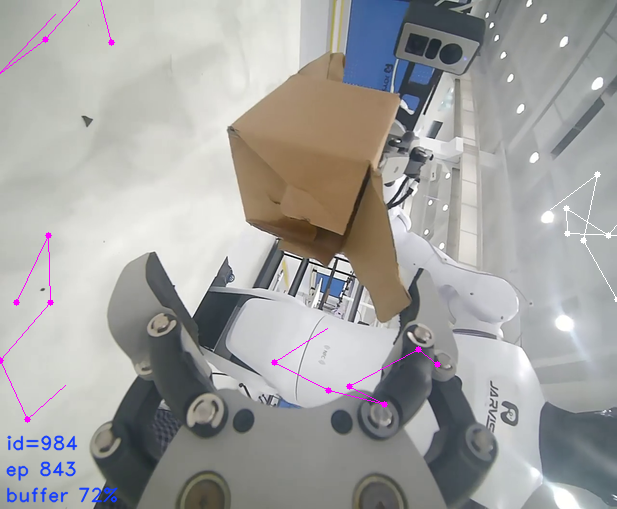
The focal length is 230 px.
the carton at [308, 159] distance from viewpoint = 12.1 centimetres.
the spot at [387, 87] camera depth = 251.2 centimetres.
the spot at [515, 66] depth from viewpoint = 463.8 centimetres.
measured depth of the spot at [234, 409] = 6.0 centimetres.
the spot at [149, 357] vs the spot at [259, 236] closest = The spot at [149, 357].
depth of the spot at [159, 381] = 6.3 centimetres.
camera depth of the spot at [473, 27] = 15.9 centimetres.
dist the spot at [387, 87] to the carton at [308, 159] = 321.9 centimetres.
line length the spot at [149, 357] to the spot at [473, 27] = 29.4 centimetres.
